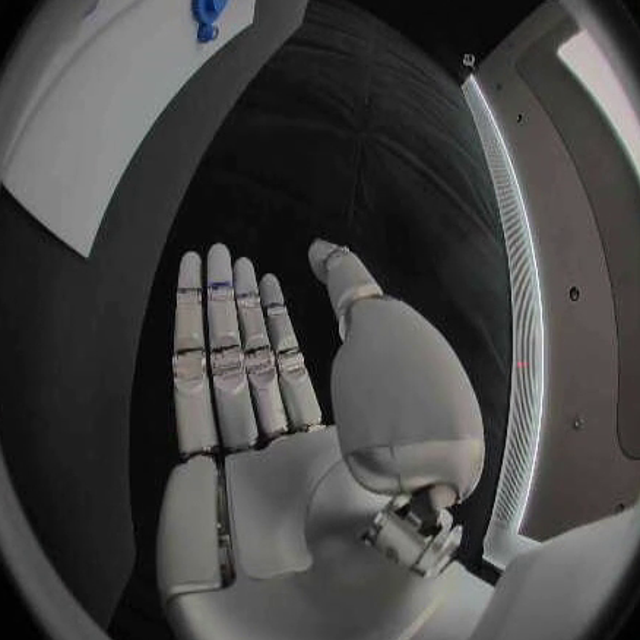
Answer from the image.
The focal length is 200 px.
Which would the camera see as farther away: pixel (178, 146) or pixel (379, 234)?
Pixel (379, 234)

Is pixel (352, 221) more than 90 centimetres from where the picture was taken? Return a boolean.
False

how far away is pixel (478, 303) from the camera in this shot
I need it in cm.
Approximately 86.7 centimetres

